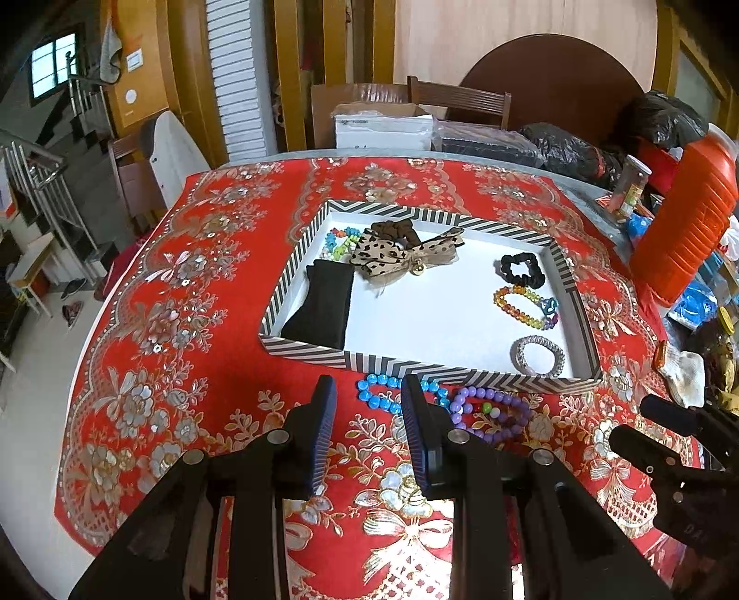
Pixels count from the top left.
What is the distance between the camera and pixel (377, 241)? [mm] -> 292 mm.
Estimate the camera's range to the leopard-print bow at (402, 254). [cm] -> 32.4 cm.
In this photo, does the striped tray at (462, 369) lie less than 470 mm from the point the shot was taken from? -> Yes.
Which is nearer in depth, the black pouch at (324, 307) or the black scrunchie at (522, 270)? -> The black pouch.
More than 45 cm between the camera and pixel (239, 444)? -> No.
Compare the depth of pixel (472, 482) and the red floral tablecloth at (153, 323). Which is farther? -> The red floral tablecloth at (153, 323).
